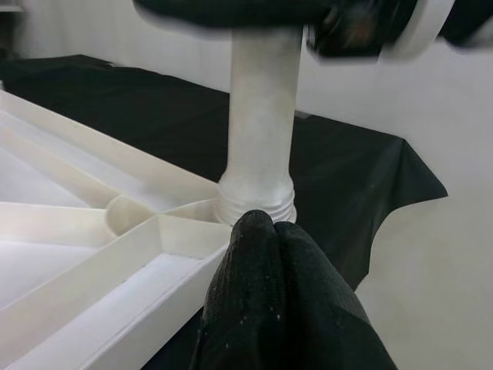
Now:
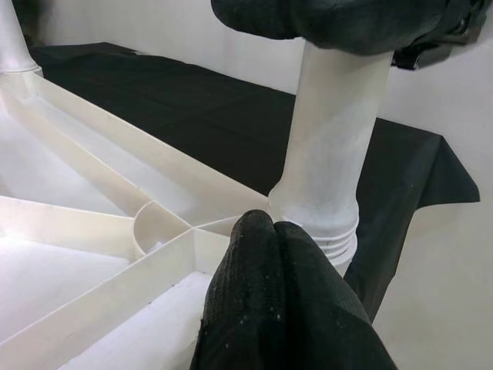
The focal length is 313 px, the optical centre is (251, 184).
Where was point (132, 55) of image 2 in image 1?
[107, 67]
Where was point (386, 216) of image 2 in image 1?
[348, 215]
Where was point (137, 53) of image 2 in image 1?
[112, 65]
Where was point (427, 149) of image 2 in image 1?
[390, 152]
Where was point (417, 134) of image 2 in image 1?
[383, 138]
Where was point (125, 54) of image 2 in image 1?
[100, 66]
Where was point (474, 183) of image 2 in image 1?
[437, 182]
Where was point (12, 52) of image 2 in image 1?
out of view
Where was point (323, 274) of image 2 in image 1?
on the gripper
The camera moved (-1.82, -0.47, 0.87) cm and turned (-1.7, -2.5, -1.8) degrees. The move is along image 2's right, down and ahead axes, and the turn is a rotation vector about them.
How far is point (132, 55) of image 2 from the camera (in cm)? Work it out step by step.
In image 1: (107, 67)
Lens distortion: small
With the camera's turn undone = (107, 67) rotated by (1.7, 2.5, 1.8) degrees = (125, 54)
Parallax in x = 125 - 132 = -7 px, too small to triangulate
Depth by eye ≈ 78.5 cm
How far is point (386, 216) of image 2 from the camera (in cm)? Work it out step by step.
In image 1: (348, 215)
Lens distortion: small
With the camera's turn undone = (348, 215) rotated by (1.7, 2.5, 1.8) degrees = (362, 209)
Parallax in x = 362 - 386 = -24 px
Pixels from centre = 362 - 251 = 111 px
Depth = (focal length × move right - pixels from centre × move ahead) / parallax = (313 × (-1.82) - 111 × 0.87) / (-24) = (-569.66 - 96.57) / (-24) = -666.23 / (-24) = 27.8 cm
